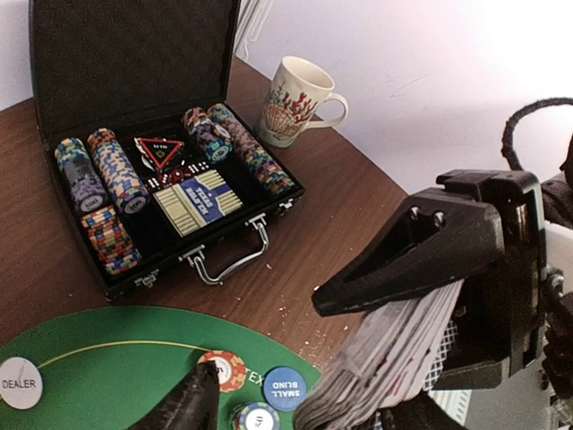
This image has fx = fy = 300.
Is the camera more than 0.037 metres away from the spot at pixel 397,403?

Yes

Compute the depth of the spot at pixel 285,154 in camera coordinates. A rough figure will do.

~0.51 metres

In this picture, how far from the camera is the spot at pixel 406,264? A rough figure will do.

~0.10 metres

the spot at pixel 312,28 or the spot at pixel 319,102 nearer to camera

The spot at pixel 319,102

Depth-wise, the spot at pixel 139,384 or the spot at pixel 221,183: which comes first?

The spot at pixel 139,384

